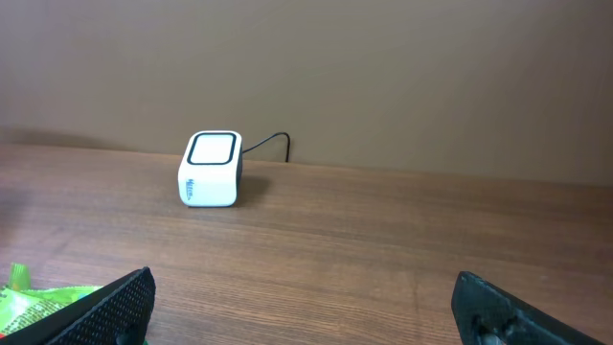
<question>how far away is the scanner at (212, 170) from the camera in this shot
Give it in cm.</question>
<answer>47.4 centimeters</answer>
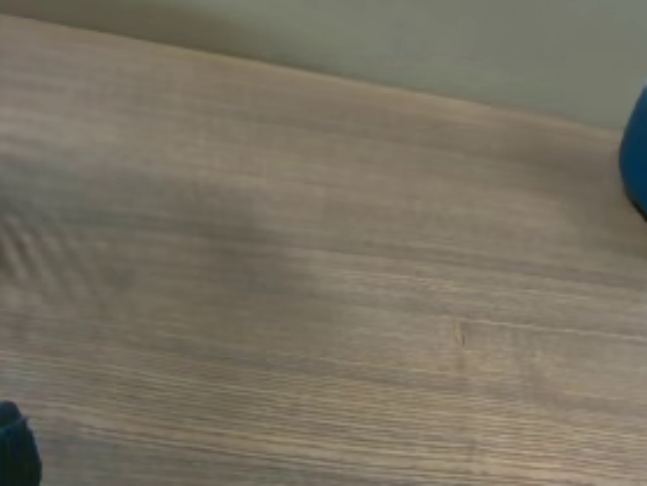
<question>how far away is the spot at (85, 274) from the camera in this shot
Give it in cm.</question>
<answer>37.8 centimeters</answer>
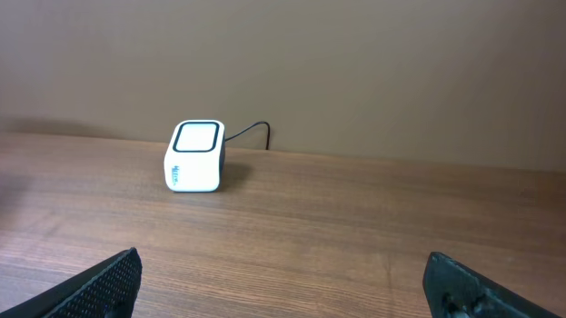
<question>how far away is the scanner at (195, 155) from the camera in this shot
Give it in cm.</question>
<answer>47.6 centimeters</answer>
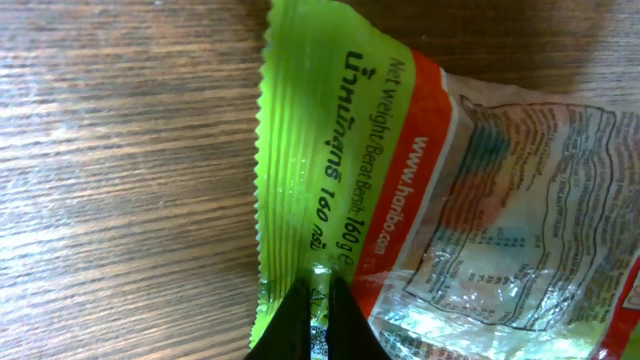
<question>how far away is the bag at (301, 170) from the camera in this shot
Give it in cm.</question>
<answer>7.2 centimeters</answer>
